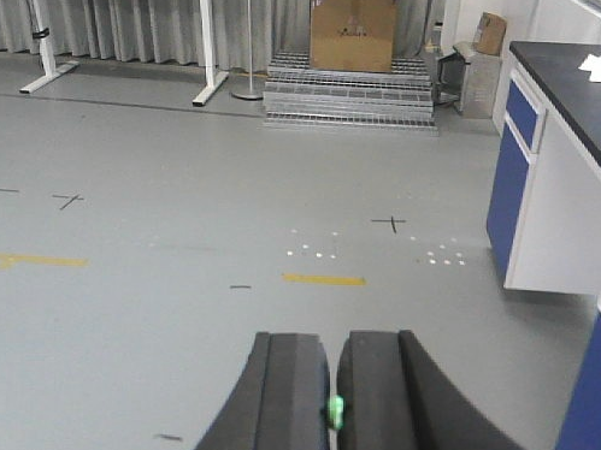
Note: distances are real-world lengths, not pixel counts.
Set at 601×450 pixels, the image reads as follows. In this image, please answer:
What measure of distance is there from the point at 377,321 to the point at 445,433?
5.723 ft

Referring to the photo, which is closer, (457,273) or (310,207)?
(457,273)

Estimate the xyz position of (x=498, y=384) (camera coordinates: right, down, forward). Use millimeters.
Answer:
(527, 427, 1574)

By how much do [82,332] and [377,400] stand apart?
179.2cm

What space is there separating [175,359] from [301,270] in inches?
21.94

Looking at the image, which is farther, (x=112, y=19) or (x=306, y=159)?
(x=112, y=19)

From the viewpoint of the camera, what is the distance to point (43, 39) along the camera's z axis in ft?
12.255

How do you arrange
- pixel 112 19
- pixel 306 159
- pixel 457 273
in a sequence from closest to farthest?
pixel 457 273, pixel 306 159, pixel 112 19

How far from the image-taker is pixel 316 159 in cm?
287.9

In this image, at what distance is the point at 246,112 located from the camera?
135.16 inches

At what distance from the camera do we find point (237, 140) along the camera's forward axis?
306.6 centimetres

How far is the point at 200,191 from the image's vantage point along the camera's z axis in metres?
2.546

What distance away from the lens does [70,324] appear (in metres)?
1.782

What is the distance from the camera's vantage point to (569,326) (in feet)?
5.852

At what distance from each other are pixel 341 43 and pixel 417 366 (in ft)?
11.427

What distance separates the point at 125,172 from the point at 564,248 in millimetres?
1854

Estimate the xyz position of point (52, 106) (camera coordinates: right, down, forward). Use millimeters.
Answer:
(-1383, -666, 3423)

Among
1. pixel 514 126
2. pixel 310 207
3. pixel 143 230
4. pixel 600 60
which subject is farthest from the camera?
pixel 310 207

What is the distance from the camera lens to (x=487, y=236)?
226.0 centimetres

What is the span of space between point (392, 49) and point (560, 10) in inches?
48.53

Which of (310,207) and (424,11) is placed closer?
(310,207)

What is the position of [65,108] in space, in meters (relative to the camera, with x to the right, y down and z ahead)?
(-1.298, -0.647, 3.388)

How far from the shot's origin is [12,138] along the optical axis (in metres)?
2.994
